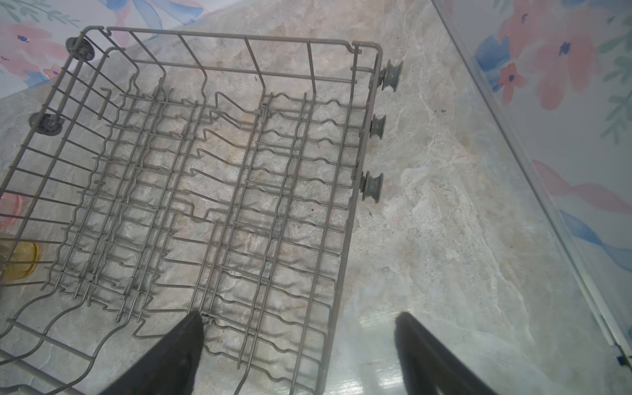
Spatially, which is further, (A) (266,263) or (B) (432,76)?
(B) (432,76)

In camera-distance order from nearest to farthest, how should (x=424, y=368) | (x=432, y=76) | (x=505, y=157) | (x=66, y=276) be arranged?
1. (x=424, y=368)
2. (x=505, y=157)
3. (x=432, y=76)
4. (x=66, y=276)

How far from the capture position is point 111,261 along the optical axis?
0.340 m

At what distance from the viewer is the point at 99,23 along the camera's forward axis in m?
0.422

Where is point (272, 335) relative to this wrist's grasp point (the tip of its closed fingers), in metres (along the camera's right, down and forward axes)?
(-0.033, 0.114, 0.188)

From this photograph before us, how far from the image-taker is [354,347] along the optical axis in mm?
265

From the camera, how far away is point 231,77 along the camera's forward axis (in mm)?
384

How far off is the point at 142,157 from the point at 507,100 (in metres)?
0.588

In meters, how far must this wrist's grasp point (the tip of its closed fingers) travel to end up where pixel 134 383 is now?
0.056

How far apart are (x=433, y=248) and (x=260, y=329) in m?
0.239

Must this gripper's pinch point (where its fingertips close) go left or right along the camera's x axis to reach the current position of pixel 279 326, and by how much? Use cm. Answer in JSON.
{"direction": "left", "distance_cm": 2.3}

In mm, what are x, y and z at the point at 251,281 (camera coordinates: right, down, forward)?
(-64, 105, 297)

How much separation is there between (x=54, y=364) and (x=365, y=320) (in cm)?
44.7

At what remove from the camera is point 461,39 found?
384mm

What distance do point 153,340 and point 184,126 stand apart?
300 millimetres

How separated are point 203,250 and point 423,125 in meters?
0.355

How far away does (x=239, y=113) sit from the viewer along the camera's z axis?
364 mm

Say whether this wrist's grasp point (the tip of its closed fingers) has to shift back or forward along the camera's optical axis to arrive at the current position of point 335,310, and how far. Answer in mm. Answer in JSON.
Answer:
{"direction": "forward", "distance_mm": 180}

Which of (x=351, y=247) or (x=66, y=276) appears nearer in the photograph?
(x=351, y=247)

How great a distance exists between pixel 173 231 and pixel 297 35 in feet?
1.205

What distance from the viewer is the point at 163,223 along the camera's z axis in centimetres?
34.2

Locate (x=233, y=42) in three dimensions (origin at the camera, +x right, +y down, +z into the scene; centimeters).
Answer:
(-11.9, -26.4, 40.3)

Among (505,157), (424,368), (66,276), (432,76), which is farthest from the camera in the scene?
(66,276)

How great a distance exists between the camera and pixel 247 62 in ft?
1.269

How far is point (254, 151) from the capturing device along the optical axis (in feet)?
1.103

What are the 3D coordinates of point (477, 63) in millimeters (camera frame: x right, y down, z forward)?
(298, -209, 368)
